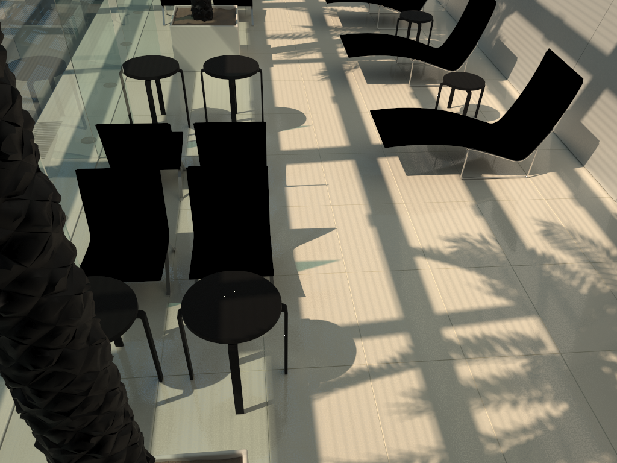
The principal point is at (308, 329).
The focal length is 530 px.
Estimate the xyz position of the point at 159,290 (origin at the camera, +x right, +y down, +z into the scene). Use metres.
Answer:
(-1.35, -0.35, 4.76)

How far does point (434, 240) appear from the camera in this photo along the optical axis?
5.41 m

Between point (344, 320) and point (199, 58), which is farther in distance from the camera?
point (199, 58)

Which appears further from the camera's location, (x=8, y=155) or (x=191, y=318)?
(x=191, y=318)

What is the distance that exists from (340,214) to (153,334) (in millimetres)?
2444

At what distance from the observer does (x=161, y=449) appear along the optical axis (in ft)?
12.0

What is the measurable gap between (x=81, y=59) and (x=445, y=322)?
4615 mm

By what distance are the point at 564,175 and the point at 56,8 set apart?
231 inches

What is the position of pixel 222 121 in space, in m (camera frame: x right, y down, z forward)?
(-1.16, -2.80, 7.07)

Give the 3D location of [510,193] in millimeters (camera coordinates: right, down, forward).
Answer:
(2334, -1563, 6065)

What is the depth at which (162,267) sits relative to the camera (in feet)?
14.7

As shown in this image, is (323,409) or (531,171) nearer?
(323,409)

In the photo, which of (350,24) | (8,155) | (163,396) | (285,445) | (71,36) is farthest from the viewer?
(350,24)

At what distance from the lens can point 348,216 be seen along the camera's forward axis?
5.65 meters

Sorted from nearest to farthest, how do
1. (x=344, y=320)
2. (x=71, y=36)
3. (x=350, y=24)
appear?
(x=344, y=320), (x=71, y=36), (x=350, y=24)

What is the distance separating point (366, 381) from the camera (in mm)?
4118

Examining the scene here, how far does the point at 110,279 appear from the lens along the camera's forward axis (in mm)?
3700

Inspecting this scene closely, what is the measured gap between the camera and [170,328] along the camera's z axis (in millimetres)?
4440

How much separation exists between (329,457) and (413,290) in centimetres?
193

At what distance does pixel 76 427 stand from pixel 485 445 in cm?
312

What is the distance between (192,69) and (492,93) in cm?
463

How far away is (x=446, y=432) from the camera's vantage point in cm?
383

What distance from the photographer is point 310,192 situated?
596cm
